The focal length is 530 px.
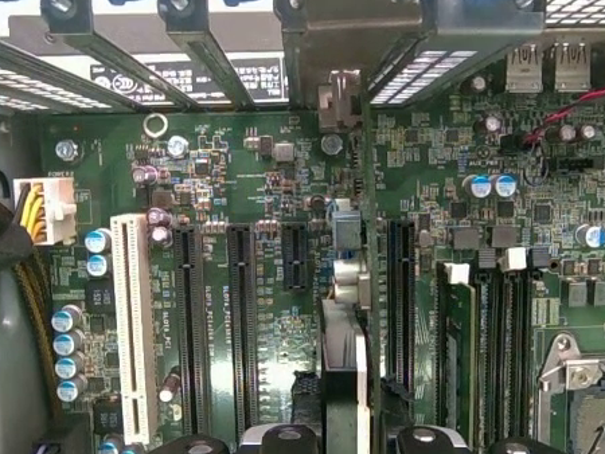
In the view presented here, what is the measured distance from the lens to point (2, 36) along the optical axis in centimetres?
10.1

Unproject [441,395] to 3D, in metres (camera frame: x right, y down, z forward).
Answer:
(0.056, 0.067, 0.209)

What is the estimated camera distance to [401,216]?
0.205 m

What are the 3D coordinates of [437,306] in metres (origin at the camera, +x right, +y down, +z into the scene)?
(0.053, 0.031, 0.207)

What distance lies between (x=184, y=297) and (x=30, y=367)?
0.064 metres

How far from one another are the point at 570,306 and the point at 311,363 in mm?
107

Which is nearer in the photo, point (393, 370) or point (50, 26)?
point (50, 26)

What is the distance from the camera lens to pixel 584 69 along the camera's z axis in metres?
0.186

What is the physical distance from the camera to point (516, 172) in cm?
20.3

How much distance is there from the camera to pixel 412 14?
9.1 cm

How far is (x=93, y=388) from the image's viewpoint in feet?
0.688

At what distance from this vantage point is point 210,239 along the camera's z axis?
20.6cm

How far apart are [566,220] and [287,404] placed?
133 millimetres

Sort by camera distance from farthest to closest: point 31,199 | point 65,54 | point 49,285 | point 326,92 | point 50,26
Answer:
point 49,285, point 31,199, point 326,92, point 65,54, point 50,26

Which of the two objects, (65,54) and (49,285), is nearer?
(65,54)

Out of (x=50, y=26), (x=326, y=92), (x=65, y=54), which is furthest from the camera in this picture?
(x=326, y=92)

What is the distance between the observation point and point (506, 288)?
20.4cm

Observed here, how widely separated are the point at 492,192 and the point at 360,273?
0.276 ft

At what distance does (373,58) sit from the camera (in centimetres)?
11.4

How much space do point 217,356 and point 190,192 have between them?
2.56 inches

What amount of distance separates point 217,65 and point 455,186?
11.5cm

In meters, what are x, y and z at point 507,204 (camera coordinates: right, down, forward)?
(0.080, -0.009, 0.204)

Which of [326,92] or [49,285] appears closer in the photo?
[326,92]
